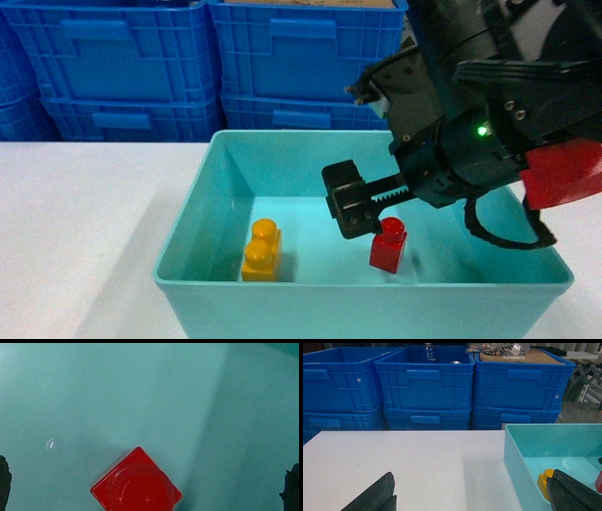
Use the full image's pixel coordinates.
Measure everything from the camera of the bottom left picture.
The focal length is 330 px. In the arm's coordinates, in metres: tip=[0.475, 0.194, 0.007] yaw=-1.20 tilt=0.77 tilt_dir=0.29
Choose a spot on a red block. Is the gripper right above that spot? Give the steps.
Red block: at (136, 494)
Going straight down, the gripper lands at: (129, 475)
Error right in the picture ~ 0.002 m
Error up in the picture ~ -0.007 m
Picture right, in the arm's axes = (cos(yaw), sin(yaw)) = (cos(-1.20), sin(-1.20)) = (0.362, -0.932)
Picture up, in the arm's axes = (-sin(yaw), cos(yaw)) = (0.932, 0.362)
Move = error right * picture right + error up * picture up = 0.002 * (0.362, -0.932) + (-0.007) * (0.932, 0.362) = (-0.006, -0.004) m
Target = tip + move = (0.475, 0.194) + (-0.006, -0.004) = (0.469, 0.190) m
Length of the move = sqrt((-0.006)**2 + (-0.004)**2) = 0.007 m
Lined up (within 0.02 m)? 0.007 < 0.02, so yes
